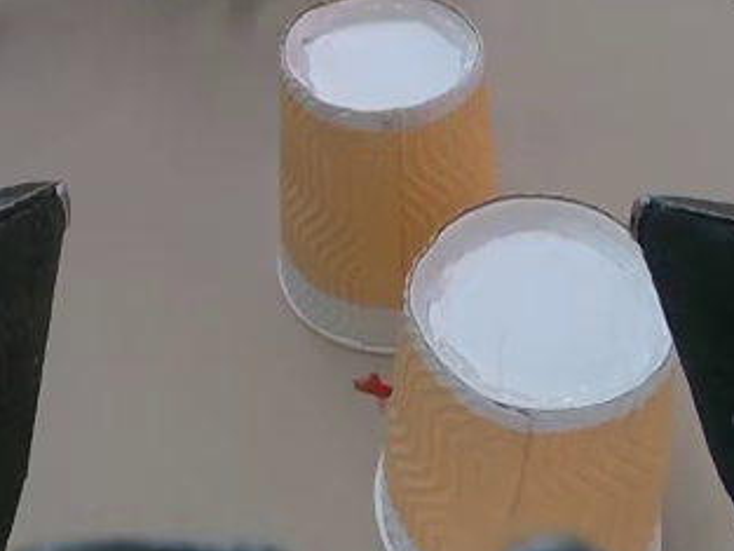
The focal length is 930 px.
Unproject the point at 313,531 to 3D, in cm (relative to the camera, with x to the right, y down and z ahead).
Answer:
(-1.4, 6.4, 24.2)

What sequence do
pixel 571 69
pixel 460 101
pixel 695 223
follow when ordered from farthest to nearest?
pixel 571 69 → pixel 460 101 → pixel 695 223

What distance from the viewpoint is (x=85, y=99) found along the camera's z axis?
35.8cm

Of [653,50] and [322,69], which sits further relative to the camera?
[653,50]

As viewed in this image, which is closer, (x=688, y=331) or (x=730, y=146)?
(x=688, y=331)

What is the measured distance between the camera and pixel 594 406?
15.9 centimetres

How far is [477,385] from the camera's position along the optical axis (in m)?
0.163

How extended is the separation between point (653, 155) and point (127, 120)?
0.193 meters

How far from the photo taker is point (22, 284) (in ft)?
0.273

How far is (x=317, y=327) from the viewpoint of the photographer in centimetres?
27.7

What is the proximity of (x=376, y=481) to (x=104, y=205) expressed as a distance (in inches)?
5.57

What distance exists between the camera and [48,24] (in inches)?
15.41

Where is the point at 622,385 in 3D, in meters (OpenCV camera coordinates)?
(0.042, 0.018, 0.159)

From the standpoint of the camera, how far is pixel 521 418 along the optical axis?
6.36 inches

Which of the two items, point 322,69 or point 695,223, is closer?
point 695,223

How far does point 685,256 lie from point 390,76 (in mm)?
141

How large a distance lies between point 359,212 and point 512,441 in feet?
0.277

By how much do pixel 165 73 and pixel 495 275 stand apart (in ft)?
0.764

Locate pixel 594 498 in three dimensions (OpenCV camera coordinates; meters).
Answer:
(0.041, 0.041, 0.180)

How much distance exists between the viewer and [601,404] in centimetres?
15.9

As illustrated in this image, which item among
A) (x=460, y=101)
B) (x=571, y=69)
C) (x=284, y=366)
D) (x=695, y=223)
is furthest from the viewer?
(x=571, y=69)

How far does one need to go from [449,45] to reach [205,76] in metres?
0.158

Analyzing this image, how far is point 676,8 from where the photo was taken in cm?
37.8
